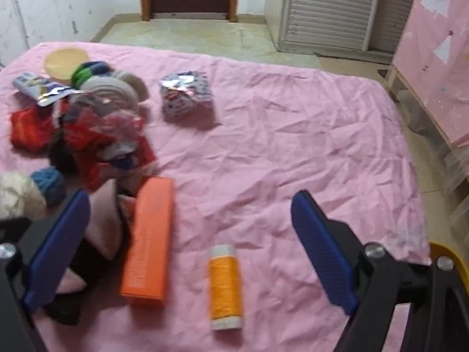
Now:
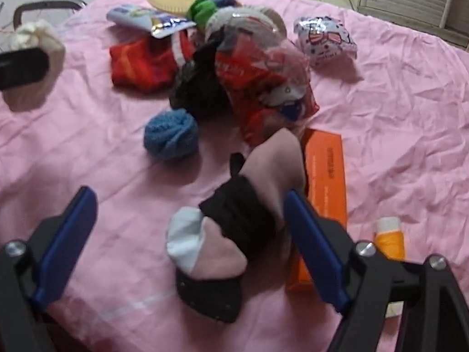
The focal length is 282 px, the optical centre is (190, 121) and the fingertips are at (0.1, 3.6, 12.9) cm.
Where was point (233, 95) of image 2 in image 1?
[76, 154]
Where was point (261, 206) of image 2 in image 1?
[87, 238]
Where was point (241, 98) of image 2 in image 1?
[82, 156]
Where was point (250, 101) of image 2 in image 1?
[89, 157]
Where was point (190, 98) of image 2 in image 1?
[58, 157]
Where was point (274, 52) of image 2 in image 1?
[110, 118]
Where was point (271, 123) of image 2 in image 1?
[105, 173]
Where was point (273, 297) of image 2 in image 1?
[120, 309]
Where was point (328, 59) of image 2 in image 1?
[184, 111]
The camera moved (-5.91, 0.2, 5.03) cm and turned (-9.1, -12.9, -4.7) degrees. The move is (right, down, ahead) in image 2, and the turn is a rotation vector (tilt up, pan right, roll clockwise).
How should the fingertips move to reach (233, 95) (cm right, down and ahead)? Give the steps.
Match in image 1: (76, 154)
Lens distortion: too large to triangulate
Estimated depth ≈ 14.6 cm
Right of the camera = (x - centre x) × depth / focal length = (233 - 190) × 14.6 / 282 = 2.2 cm
Down from the camera = (y - centre y) × depth / focal length = (95 - 121) × 14.6 / 282 = -1.3 cm
From the fingertips = (right, down, depth) - fingertips = (2.2, -1.3, 14.6) - (0.1, 3.6, 12.9) = (2.1, -4.9, 1.7) cm
Would the fingertips close on that exact spot? no
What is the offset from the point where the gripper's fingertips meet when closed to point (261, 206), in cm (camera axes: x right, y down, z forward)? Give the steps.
Match in image 1: (87, 238)
Lens distortion: too large to triangulate
Estimated depth ≈ 11.4 cm
Right of the camera ≈ 3.1 cm
Down from the camera ≈ 3.6 cm
From the fingertips = (right, down, depth) - fingertips = (3.1, 3.6, 11.4) - (0.1, 3.6, 12.9) = (3.0, 0.0, -1.5) cm
Would the fingertips close on that exact spot? maybe
